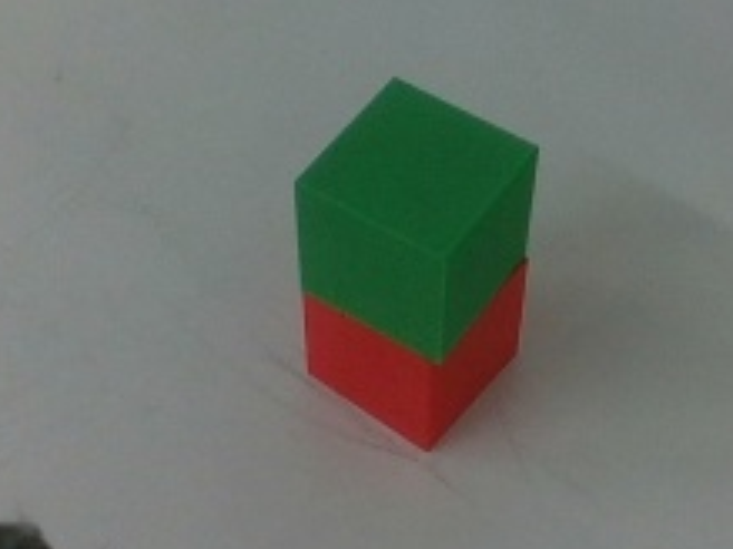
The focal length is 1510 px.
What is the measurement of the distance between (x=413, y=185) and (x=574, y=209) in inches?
5.72

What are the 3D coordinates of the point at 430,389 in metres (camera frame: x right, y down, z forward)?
(0.019, 0.035, 0.455)

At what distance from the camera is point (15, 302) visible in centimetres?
51.2

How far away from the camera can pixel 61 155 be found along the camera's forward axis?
55.4 cm

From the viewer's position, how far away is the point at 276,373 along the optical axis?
0.497m

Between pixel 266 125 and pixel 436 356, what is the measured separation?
0.160m

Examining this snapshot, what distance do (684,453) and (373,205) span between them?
0.474 ft

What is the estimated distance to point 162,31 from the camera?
1.956ft

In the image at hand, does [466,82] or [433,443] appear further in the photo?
[466,82]

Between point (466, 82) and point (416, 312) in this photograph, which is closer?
point (416, 312)

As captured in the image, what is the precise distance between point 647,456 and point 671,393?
0.027 meters

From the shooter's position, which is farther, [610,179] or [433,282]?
[610,179]

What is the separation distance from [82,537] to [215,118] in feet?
0.583

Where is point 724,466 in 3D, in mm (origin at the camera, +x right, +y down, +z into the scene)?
(114, 61, 479)

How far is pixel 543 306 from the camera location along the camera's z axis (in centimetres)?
51.7

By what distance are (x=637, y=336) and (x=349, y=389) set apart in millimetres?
102

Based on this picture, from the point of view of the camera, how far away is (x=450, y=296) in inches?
16.56

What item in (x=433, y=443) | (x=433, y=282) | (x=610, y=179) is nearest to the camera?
(x=433, y=282)

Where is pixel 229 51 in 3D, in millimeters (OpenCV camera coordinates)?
(-54, -87, 591)

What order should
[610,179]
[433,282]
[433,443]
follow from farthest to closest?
1. [610,179]
2. [433,443]
3. [433,282]

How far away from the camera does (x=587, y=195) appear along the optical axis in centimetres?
54.9

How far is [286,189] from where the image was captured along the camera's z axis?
548 millimetres

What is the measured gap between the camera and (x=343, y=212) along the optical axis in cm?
41.4
